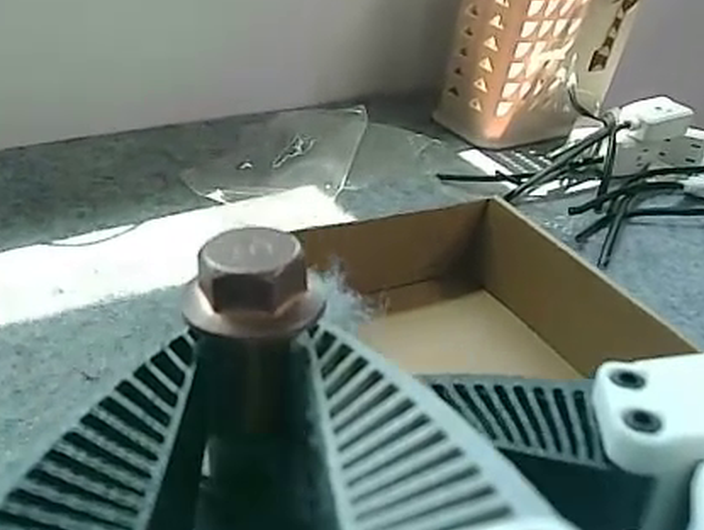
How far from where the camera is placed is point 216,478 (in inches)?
5.05

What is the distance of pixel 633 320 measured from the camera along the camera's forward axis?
1.182ft

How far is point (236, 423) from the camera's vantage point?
121 mm

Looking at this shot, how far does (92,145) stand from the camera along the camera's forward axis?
0.494m

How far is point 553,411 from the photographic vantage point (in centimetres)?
13.5

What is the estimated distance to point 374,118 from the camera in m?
0.620

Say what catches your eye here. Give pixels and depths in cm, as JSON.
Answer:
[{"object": "bolt", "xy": [253, 276], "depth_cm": 11.0}]

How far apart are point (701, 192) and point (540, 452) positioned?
0.518 meters

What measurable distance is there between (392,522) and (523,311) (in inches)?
13.36

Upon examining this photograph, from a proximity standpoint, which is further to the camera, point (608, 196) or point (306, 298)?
point (608, 196)

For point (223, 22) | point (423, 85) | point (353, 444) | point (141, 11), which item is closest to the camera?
point (353, 444)

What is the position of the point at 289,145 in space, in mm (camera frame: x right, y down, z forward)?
(-43, -83, 522)

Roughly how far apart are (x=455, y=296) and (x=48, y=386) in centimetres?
21.6

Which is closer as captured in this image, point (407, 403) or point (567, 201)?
point (407, 403)

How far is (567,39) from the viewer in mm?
594

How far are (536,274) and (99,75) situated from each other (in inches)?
11.96

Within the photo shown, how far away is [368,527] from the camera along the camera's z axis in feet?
0.277

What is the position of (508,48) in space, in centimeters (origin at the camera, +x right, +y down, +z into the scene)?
(11.4, -15.9, 56.6)
